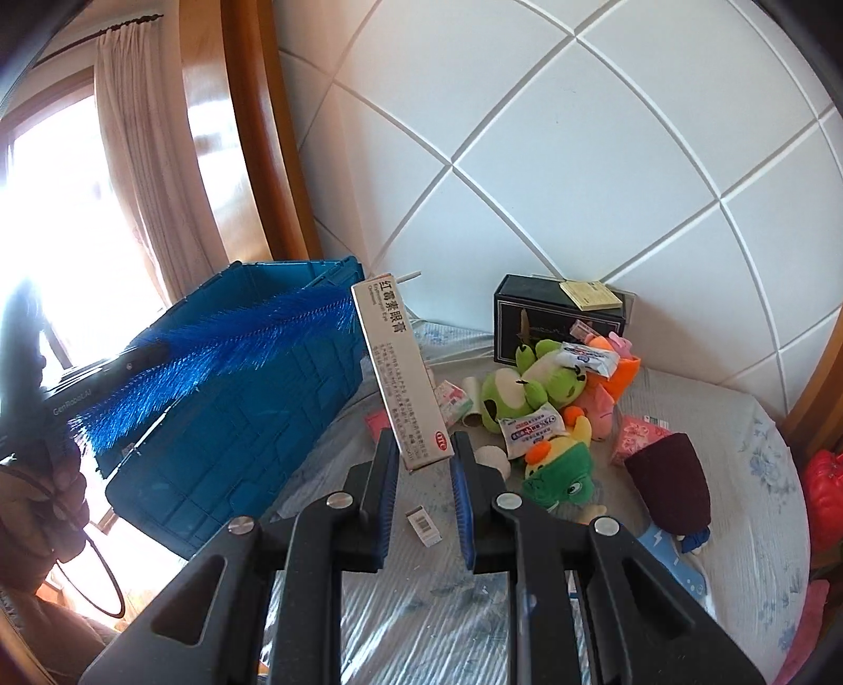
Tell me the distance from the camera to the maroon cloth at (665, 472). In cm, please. 39.2 cm
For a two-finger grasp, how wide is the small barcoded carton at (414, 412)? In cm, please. 1.7 cm
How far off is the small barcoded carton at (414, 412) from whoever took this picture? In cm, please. 10.9 cm
